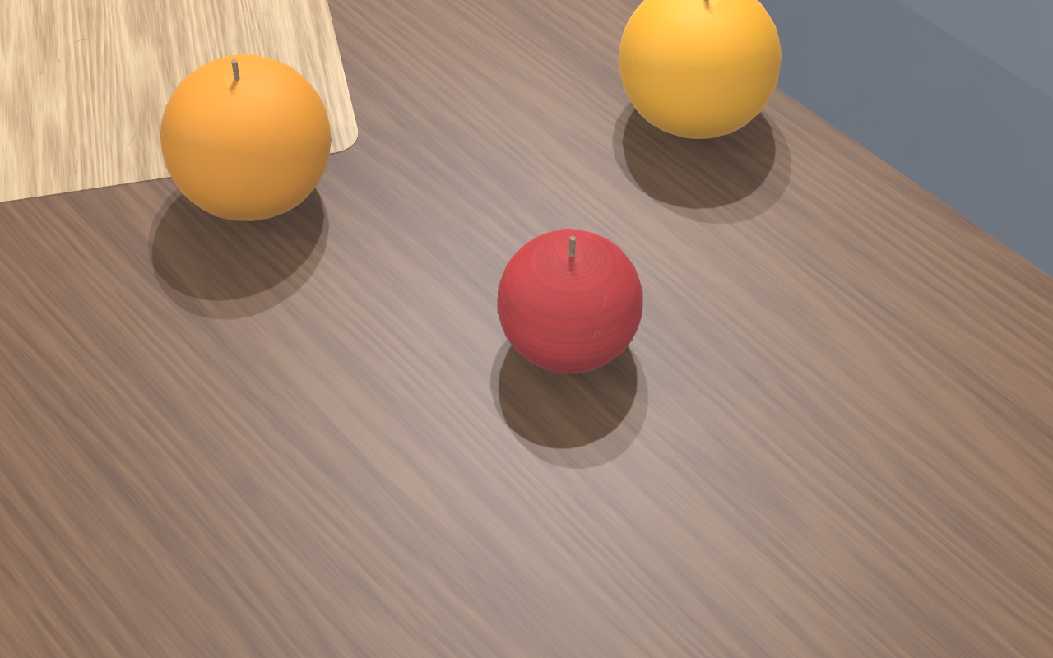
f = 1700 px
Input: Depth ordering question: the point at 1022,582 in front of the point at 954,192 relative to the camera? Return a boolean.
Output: true
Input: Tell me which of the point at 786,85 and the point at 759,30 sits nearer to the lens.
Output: the point at 759,30
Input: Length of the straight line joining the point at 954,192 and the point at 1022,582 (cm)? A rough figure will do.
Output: around 65 cm
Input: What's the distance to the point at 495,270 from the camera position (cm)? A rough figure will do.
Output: around 77 cm
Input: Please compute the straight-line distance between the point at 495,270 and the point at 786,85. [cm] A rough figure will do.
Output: around 65 cm
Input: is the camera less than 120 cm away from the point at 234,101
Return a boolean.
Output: true
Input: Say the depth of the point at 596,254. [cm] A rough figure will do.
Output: around 70 cm
